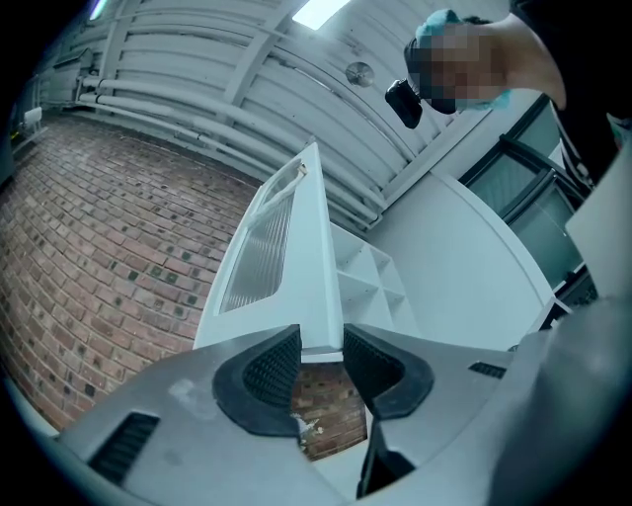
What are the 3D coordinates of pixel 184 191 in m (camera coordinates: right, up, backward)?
(-0.795, 0.366, -0.676)

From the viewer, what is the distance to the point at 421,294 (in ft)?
3.501

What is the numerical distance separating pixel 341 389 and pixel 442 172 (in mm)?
1960

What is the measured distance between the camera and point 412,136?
1191 mm

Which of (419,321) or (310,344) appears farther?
(419,321)

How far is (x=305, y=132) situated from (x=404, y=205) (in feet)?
4.193

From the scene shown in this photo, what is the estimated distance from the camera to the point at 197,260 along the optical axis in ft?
1.809

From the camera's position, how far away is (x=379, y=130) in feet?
3.914

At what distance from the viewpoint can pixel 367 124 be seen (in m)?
1.150

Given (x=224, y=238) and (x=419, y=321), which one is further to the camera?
(x=419, y=321)

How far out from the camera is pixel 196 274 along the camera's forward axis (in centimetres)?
52.0

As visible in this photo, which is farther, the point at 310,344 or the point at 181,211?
the point at 181,211

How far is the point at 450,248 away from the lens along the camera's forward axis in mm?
962

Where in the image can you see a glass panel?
(252,252)

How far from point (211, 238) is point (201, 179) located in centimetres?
52.8

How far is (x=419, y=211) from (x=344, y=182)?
823 millimetres

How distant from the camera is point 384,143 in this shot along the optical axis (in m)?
1.293

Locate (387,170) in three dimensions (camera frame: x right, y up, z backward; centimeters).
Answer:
(80.9, 95.0, -150.7)
